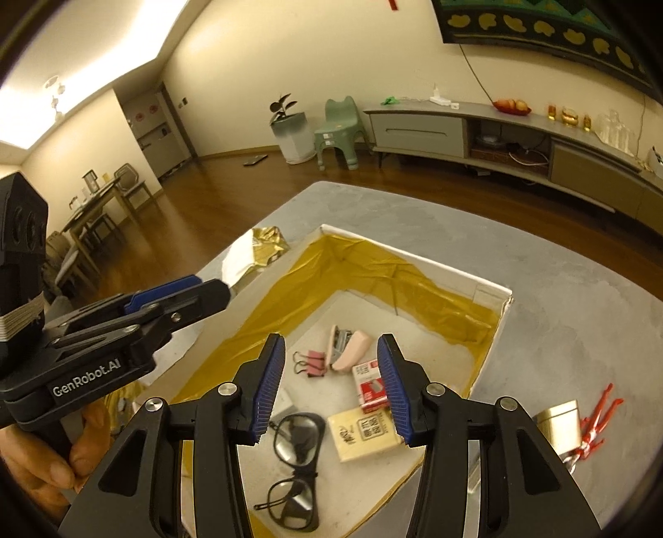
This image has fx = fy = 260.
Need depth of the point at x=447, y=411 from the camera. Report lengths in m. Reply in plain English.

From the viewpoint of this photo, the point at x=447, y=411 is 0.06 meters away.

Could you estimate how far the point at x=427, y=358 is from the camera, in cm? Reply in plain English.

The distance between the lens and the point at x=427, y=358 is 27 centimeters.

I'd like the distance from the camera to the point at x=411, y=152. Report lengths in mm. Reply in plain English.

From where the picture was taken, the point at x=411, y=152 is about 1381 millimeters away.

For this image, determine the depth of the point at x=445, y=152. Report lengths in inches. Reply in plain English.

The depth of the point at x=445, y=152 is 48 inches.

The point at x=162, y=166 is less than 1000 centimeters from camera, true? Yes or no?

Yes

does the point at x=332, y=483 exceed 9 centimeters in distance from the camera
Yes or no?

Yes

